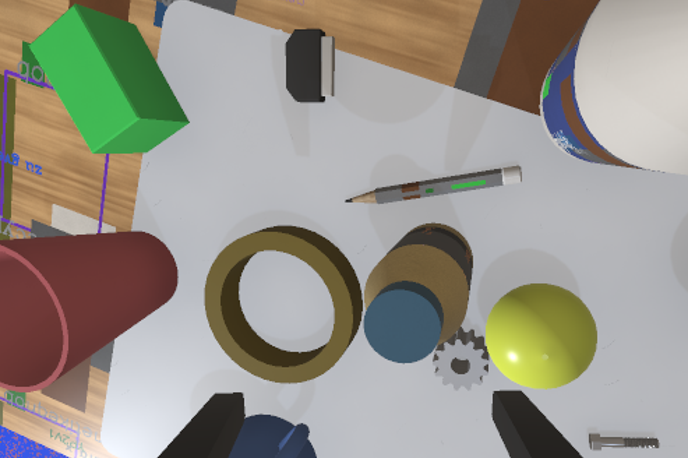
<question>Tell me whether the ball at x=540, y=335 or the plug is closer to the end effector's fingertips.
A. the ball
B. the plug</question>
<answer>A</answer>
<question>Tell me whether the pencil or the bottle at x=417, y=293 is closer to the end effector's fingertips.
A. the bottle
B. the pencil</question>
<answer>A</answer>
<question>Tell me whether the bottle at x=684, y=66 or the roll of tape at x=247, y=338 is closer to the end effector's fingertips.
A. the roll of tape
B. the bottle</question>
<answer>B</answer>
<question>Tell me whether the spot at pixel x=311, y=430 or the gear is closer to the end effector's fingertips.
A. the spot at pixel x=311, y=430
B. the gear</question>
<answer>B</answer>
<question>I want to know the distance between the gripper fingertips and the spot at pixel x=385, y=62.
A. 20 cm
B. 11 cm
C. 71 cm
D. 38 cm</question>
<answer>A</answer>
